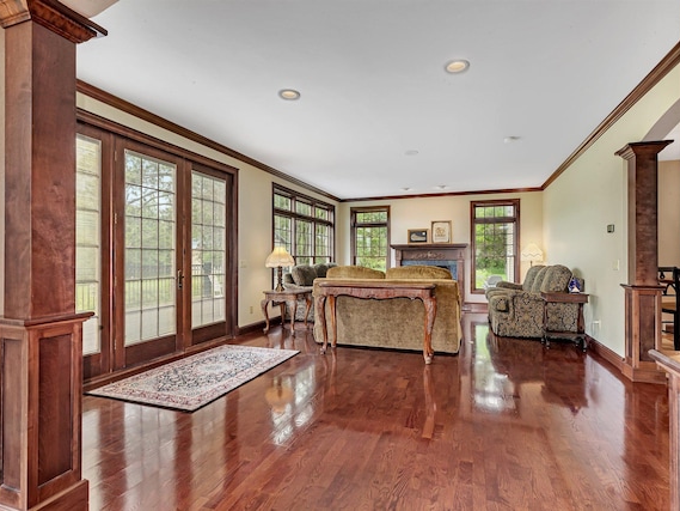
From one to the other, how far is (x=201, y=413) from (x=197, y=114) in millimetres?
2825

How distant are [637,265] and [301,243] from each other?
5.33 metres

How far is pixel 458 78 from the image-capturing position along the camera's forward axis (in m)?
2.93

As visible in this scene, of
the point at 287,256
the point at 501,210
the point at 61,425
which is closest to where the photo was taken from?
the point at 61,425

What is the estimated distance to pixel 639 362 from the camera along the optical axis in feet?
10.4

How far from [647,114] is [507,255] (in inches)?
200

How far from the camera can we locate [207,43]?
2.50m

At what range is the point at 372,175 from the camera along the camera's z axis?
21.1 feet

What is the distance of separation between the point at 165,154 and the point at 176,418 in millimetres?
2798

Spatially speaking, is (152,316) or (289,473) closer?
(289,473)

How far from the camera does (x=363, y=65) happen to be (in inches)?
108

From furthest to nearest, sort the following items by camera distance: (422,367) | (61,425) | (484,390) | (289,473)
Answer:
(422,367) → (484,390) → (289,473) → (61,425)

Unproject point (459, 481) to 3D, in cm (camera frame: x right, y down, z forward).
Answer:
(58, 109, 177)

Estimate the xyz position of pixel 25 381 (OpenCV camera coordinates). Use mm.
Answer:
(-1199, 479, 1449)

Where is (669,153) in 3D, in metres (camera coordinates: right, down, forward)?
(4.47, -1.38, 4.89)

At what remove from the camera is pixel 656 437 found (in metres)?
2.19

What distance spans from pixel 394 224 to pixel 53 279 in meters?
7.56

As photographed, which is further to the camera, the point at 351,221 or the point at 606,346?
the point at 351,221

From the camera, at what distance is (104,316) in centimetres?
347

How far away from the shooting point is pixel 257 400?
286cm

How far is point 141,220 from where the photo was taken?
3.84 m

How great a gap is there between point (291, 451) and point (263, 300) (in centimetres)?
362
